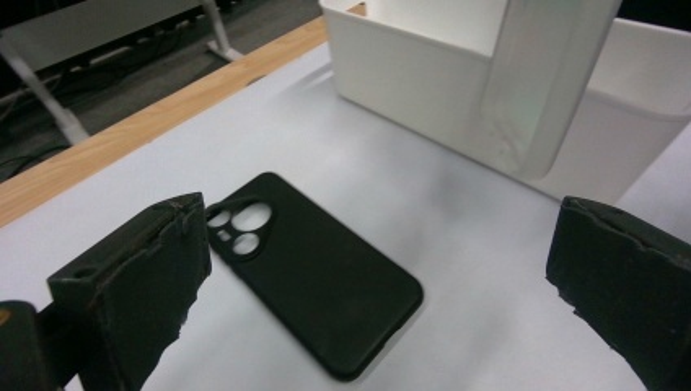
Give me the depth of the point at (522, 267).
23.2 cm
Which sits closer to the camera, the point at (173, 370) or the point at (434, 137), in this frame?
the point at (173, 370)
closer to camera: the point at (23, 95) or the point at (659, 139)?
the point at (659, 139)
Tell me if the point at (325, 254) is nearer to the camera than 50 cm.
yes
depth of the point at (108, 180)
31.6 cm
